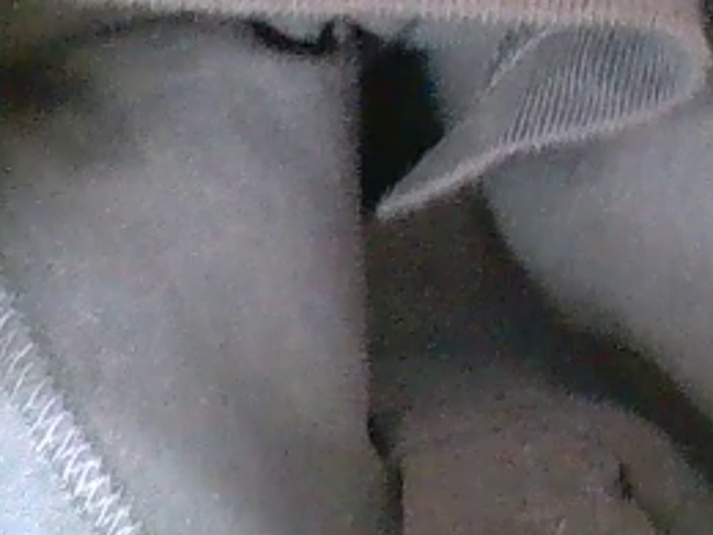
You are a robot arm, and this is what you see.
### What distance is there between pixel (281, 253) and pixel (640, 486)? Answer in centimeters. Just the number.
4.4

### What depth would a depth sensor at the camera report for pixel (1, 283)? Answer in centimeters. Just the number.
11.1

### Which one is more in the foreground, pixel (239, 240) or pixel (623, 12)?
pixel (623, 12)

### Depth reading at pixel (338, 511)? Answer in centimeters. Just the number.
10.7

